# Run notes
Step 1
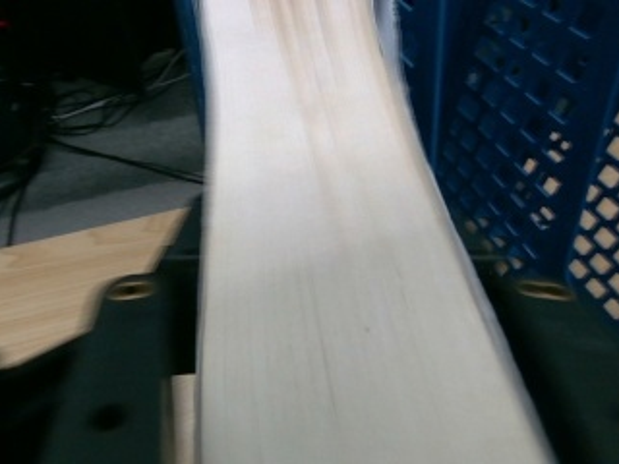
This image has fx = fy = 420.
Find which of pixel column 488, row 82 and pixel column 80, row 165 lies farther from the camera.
Pixel column 80, row 165 is farther.
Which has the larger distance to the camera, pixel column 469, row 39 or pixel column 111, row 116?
Pixel column 111, row 116 is further.
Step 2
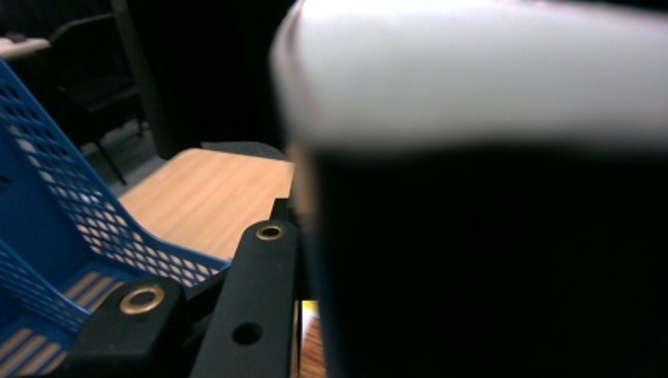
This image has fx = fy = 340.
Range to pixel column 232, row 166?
2.0ft, roughly.
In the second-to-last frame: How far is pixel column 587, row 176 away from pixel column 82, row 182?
Best guess: 4.8ft.
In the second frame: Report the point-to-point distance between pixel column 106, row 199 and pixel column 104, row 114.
It comes to 5.3ft.
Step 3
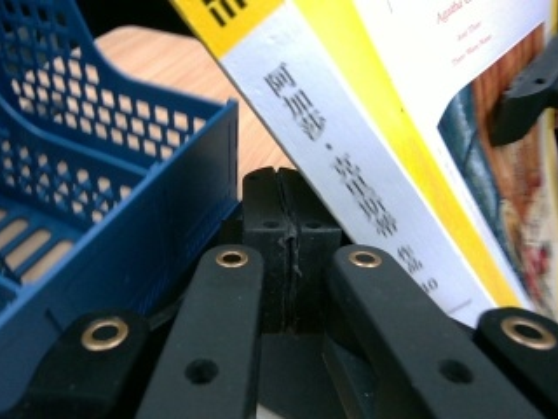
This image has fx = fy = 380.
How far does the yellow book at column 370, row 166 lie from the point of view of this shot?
0.3ft, roughly.
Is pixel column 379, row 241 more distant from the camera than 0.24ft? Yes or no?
Yes
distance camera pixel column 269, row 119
Roughly 0.3ft.
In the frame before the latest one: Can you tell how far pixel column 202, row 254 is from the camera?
Looks like 1.0ft.
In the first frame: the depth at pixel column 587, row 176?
The depth is 0.7ft.
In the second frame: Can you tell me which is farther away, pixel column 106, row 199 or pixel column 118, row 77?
Pixel column 118, row 77, I'd say.
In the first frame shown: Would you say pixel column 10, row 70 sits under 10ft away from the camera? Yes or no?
Yes
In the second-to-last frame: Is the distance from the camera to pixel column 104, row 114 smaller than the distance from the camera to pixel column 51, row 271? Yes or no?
No
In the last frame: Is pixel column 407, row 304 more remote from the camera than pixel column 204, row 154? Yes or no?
No
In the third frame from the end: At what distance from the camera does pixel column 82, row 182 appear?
Estimated at 4.5ft.
